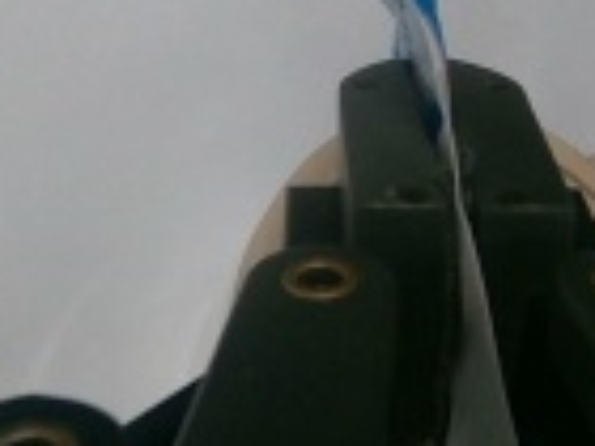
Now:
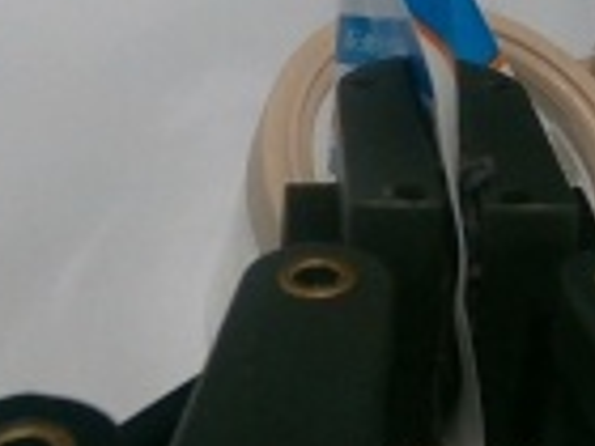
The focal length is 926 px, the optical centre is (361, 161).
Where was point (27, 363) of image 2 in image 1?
out of view
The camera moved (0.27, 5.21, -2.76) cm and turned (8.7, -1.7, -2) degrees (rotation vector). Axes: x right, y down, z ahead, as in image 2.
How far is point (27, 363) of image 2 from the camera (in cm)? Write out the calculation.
In image 1: out of view, so can't triangulate
Estimated depth ~ 22.9 cm
